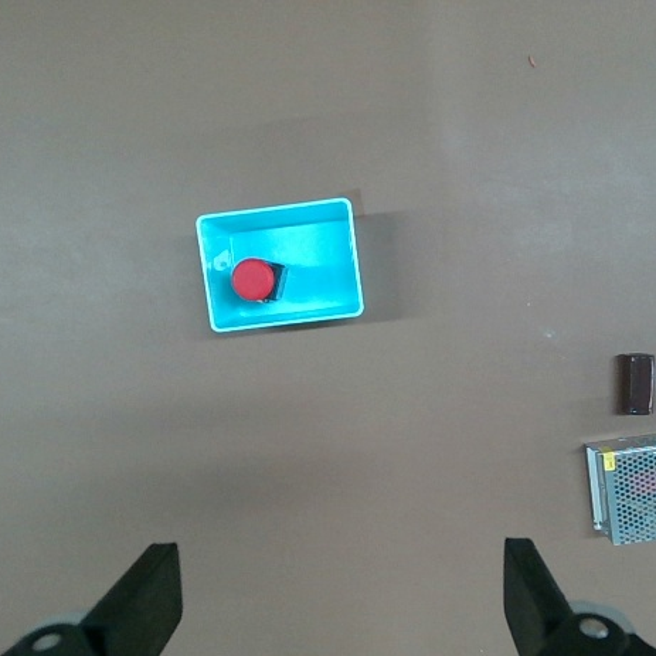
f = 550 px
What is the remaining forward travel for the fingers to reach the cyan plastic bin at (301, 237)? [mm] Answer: roughly 416 millimetres
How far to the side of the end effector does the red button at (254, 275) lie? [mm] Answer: left 102 millimetres
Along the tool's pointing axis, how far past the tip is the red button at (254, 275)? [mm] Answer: roughly 335 millimetres
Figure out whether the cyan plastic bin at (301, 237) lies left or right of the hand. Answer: left
